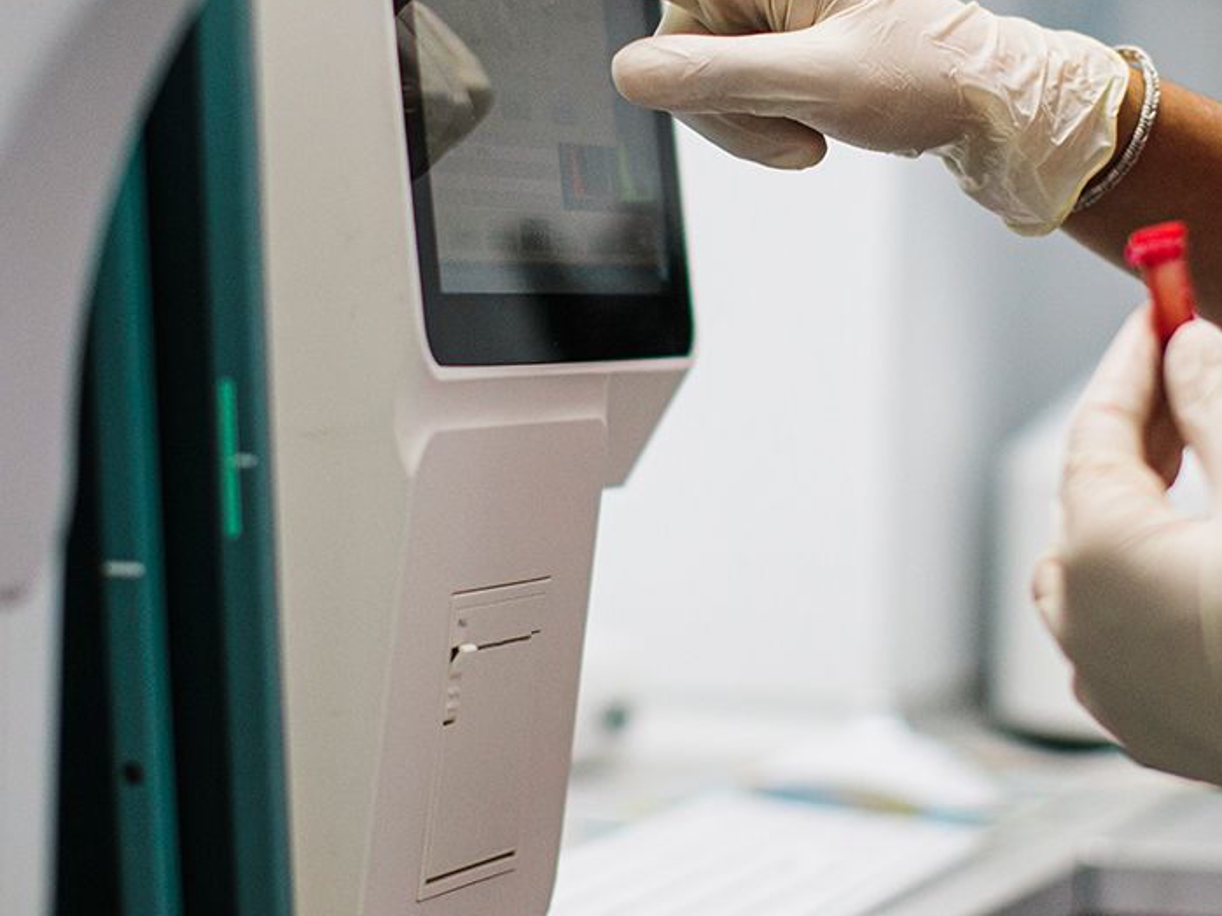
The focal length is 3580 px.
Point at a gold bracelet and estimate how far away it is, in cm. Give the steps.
Location: (1137, 131)
Opposite edges: (1079, 212), (1154, 60)
Span in the image = sqrt((1154 - 1079)^2 + (212 - 60)^2) = 169 px
Real span: about 5.7 cm
Depth = focal length * real span / span in the image = 3580 * 5.7 / 169 = 120.7 cm
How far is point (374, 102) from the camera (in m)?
1.082
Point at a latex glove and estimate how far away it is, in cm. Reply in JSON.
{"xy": [838, 55], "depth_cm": 114.0}
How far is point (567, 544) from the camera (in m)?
1.139
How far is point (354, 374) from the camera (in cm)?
108.2
